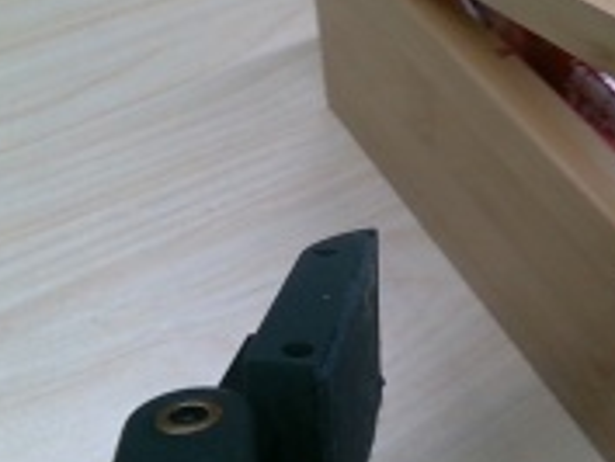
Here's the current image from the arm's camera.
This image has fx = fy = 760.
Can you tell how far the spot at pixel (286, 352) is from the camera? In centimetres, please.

Approx. 7.9 cm.

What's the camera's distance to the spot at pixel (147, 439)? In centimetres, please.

Approx. 7.0 cm.

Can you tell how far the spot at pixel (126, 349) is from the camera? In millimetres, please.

Approx. 216 mm.

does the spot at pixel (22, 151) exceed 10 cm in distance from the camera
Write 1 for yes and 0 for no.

1

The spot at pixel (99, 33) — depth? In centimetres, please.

Approx. 30.3 cm.

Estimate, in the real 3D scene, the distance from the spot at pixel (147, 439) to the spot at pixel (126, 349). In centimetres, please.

Approx. 15.0 cm.

